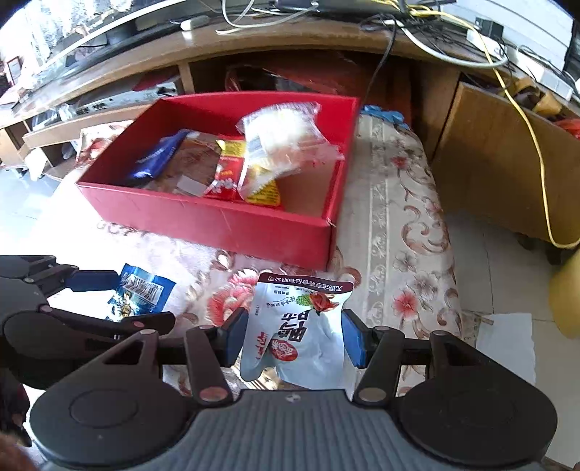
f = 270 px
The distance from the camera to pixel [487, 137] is 28.0 centimetres.
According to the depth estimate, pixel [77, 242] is 26.7 centimetres from the camera.
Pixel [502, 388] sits 4.7 centimetres from the camera.
